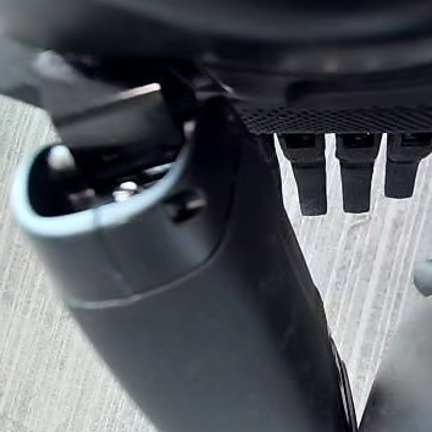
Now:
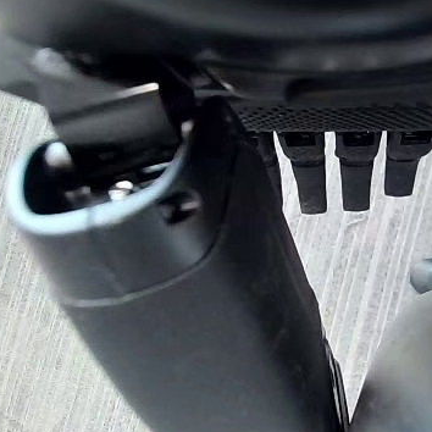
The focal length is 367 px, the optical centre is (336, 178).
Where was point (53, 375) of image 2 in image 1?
[56, 376]
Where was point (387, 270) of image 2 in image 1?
[390, 271]
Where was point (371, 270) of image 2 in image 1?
[374, 271]
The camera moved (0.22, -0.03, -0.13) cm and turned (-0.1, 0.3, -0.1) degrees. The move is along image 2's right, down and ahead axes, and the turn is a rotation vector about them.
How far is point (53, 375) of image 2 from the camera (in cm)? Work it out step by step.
Match in image 1: (56, 376)
Lens distortion: small
Without the rotation = (56, 376) rotated by (0.1, -0.3, 0.1) degrees = (53, 375)
Parallax in x = 53 - 53 = 0 px, too small to triangulate
Depth by eye ~ 65.4 cm
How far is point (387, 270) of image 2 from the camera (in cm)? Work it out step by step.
Match in image 1: (390, 271)
Lens distortion: small
Without the rotation = (390, 271) rotated by (0.1, -0.3, 0.1) degrees = (388, 270)
Parallax in x = 388 - 387 = 1 px, too small to triangulate
Depth by eye ~ 62.1 cm
